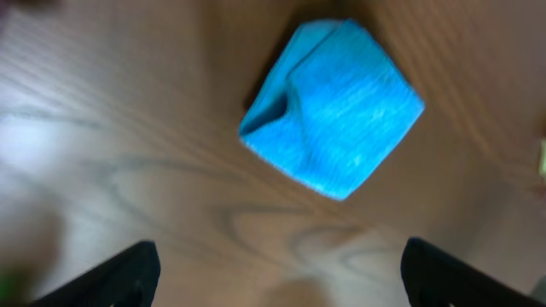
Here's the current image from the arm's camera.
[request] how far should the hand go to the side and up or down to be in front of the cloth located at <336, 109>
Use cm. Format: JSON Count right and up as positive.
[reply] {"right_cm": 5.2, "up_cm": 0.3}
